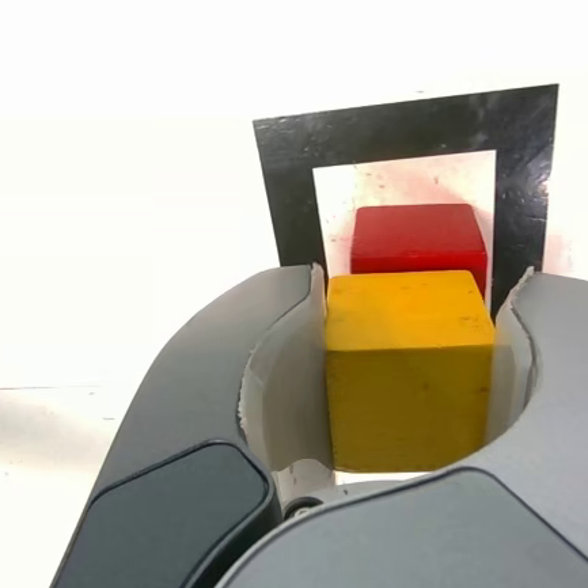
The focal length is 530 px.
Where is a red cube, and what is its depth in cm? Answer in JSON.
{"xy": [413, 236], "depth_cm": 16.6}
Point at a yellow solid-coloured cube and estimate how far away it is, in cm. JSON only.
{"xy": [383, 427], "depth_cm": 12.4}
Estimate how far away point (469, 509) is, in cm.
5.9
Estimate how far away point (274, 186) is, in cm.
18.8
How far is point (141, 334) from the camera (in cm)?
23.1
